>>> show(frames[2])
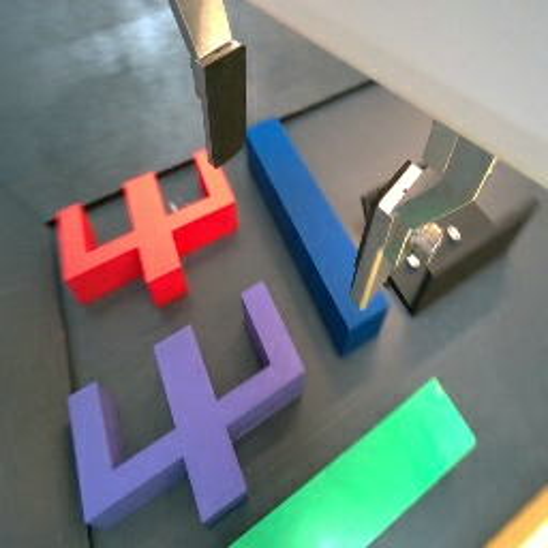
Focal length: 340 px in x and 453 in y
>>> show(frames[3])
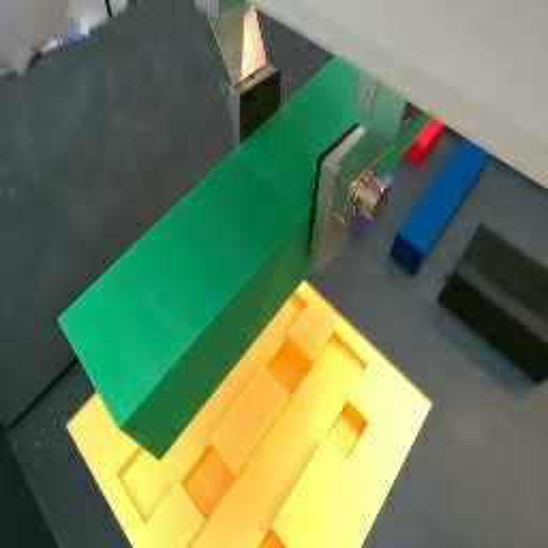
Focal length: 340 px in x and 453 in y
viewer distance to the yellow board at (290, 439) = 30 cm
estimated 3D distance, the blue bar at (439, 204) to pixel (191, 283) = 39 cm
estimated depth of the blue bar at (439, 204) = 42 cm
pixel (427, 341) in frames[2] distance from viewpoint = 28 cm
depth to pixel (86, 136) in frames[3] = 37 cm
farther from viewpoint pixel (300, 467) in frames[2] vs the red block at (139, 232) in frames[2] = The red block at (139, 232) in frames[2]
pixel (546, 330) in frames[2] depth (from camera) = 28 cm
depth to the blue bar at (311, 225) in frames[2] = 29 cm
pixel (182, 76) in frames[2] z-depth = 36 cm
